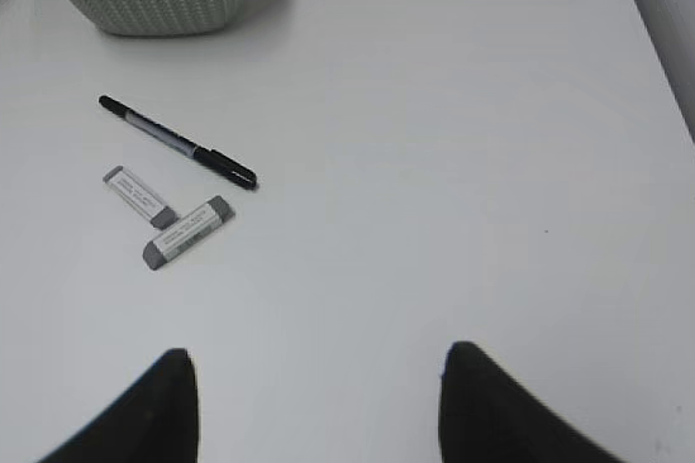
Fingertips to the pen holder at [124, 6], what's the distance? Report lengths in centimetres. Leave out the unit.
41.2

